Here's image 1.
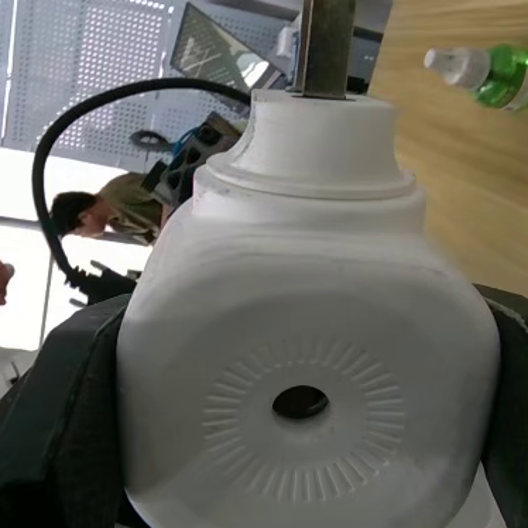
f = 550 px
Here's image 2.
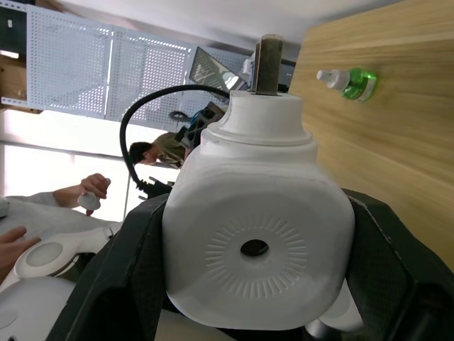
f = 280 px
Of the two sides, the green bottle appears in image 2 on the right.
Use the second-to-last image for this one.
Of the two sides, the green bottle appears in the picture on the right.
